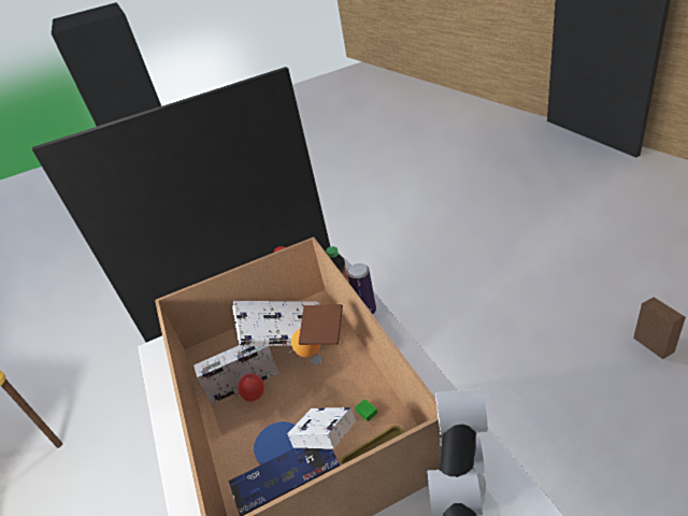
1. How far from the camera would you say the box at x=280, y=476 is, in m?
0.859 m
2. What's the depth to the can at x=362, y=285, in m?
1.199 m
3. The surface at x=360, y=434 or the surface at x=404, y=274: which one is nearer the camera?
the surface at x=360, y=434
